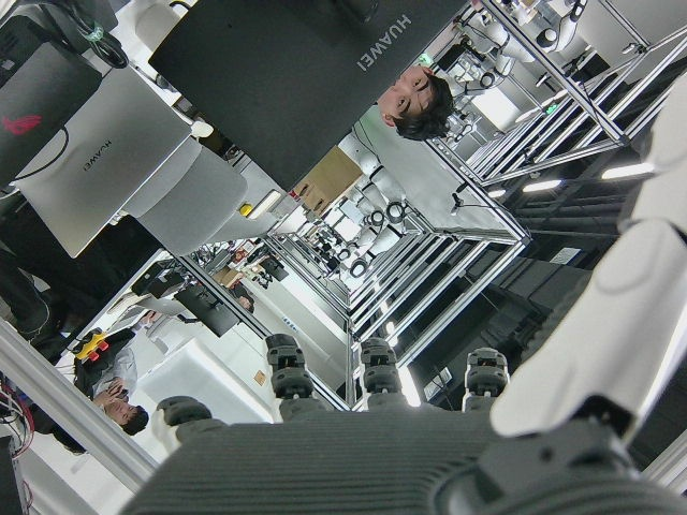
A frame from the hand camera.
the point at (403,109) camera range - 142.0 cm
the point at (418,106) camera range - 141.3 cm
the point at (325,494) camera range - 8.0 cm
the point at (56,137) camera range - 90.4 cm
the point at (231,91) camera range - 77.2 cm
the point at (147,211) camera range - 201.7 cm
